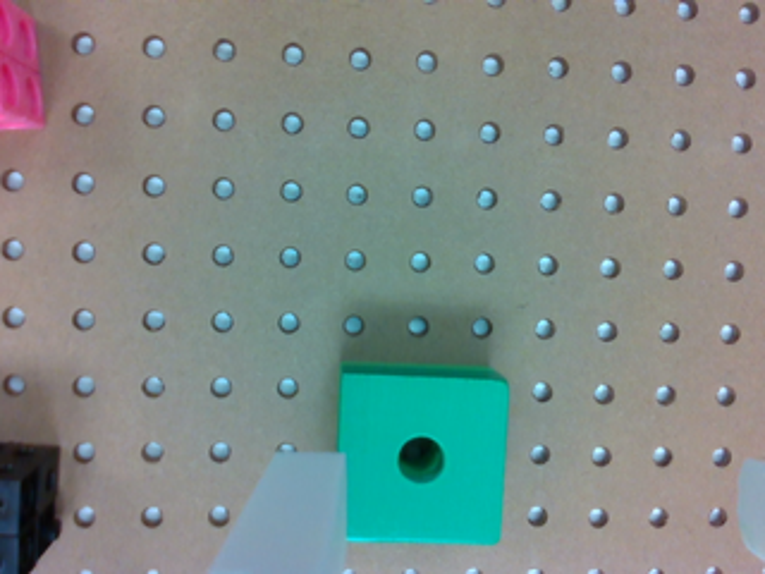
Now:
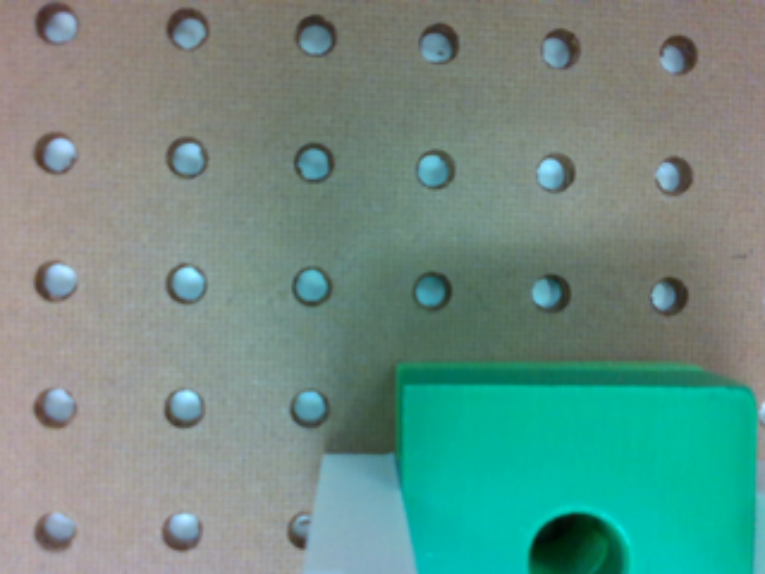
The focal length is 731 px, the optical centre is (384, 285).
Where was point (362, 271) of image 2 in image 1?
[316, 315]
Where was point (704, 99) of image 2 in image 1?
[501, 222]
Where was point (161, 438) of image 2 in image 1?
[208, 404]
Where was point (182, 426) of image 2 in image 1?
[220, 397]
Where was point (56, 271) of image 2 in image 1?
[153, 315]
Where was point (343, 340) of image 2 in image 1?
[305, 352]
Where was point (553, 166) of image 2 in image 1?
[420, 256]
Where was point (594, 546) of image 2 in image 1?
[432, 458]
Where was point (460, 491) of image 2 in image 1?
[360, 429]
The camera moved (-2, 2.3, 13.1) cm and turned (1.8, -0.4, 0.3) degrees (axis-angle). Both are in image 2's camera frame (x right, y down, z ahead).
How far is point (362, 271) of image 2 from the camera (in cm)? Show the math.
Match in image 1: (316, 315)
Lens distortion: small
Without the rotation = (316, 315) rotated by (-1.8, 0.4, -0.3) degrees = (321, 338)
Shift in y = 338 - 271 = 67 px
Pixels from centre = 338 - 285 = 53 px
Depth = (focal length × move down - pixels from centre × move ahead) / shift = (731 × 2.3 - 53 × 13.1) / 67 = (1681.3 - 694.3) / 67 = 987 / 67 = 14.7 cm
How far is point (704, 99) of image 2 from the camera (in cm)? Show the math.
Match in image 1: (501, 222)
Lens distortion: small
Without the rotation = (501, 222) rotated by (-1.8, 0.4, -0.3) degrees = (506, 244)
Shift in x = 506 - 704 = -198 px
Pixels from centre = 506 - 384 = 122 px
Depth = (focal length × move right - pixels from centre × move ahead) / shift = (731 × (-2) - 122 × 13.1) / (-198) = (-1462 - 1598.2) / (-198) = -3060.2 / (-198) = 15.5 cm
